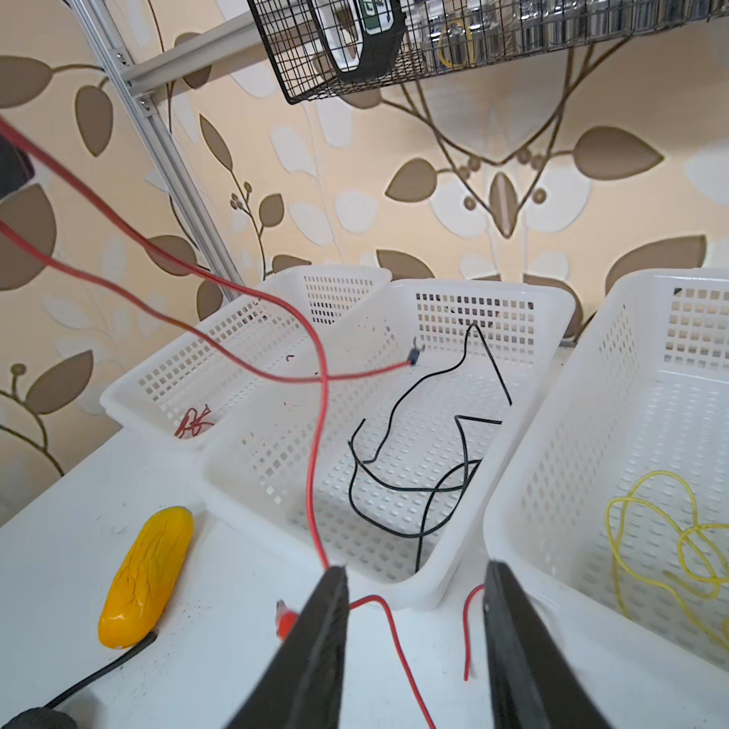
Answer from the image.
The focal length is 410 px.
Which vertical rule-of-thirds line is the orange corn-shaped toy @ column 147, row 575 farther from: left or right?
Right
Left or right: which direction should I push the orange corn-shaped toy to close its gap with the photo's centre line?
Right
